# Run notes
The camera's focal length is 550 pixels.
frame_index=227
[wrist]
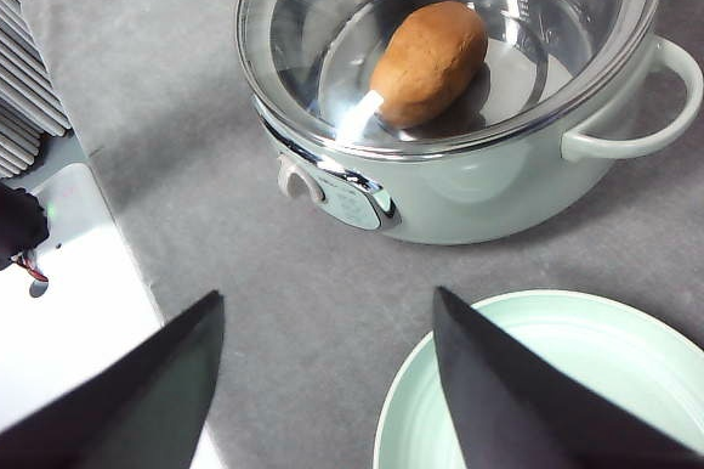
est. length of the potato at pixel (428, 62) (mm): 89
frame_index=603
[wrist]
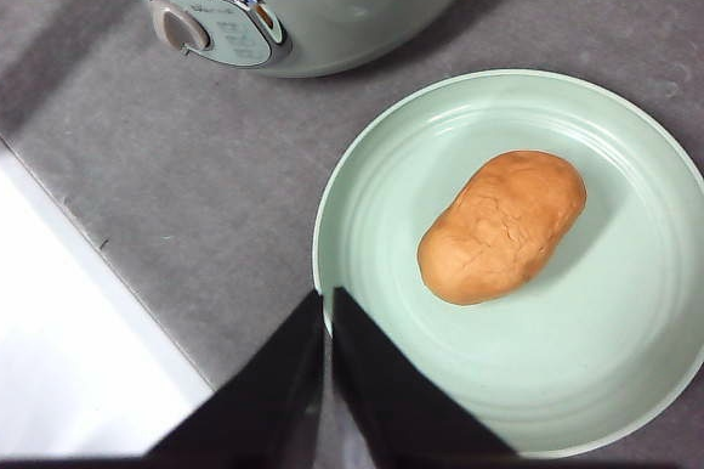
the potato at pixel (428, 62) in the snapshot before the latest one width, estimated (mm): 58
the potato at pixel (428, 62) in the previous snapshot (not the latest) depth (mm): 338
